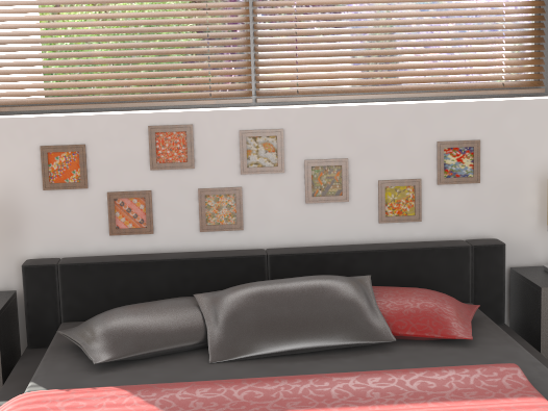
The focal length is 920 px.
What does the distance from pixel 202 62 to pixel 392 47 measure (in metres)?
0.91

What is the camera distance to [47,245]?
13.7ft

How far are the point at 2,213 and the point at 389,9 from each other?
80.3 inches

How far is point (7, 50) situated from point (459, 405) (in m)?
2.70

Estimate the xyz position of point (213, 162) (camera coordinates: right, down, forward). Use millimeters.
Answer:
(-277, -194, 4189)

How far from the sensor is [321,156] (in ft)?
13.9

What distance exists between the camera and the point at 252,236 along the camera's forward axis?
426cm

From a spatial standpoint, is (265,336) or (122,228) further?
(122,228)

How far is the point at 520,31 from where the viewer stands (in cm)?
451

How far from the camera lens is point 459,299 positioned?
418 centimetres

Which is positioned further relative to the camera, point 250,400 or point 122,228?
point 122,228

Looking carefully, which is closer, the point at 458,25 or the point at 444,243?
the point at 444,243

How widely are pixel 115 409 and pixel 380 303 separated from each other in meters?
1.26

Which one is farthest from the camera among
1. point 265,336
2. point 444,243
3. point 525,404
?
point 444,243

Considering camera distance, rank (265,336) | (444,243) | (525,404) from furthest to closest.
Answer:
(444,243) → (265,336) → (525,404)

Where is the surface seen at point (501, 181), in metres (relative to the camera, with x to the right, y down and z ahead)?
(1.06, -0.11, 4.31)

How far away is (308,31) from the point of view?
4419mm

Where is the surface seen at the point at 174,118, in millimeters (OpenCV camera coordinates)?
(-448, -393, 4148)

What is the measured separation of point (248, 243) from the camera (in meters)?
4.26

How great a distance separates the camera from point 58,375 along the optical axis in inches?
131

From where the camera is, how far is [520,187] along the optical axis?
433 cm

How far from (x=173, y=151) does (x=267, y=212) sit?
1.68ft

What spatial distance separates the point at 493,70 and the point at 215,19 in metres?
1.37
